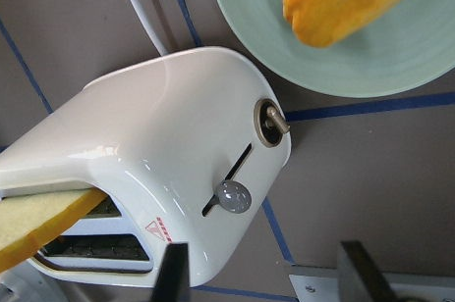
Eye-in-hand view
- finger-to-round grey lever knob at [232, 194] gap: 12.7 centimeters
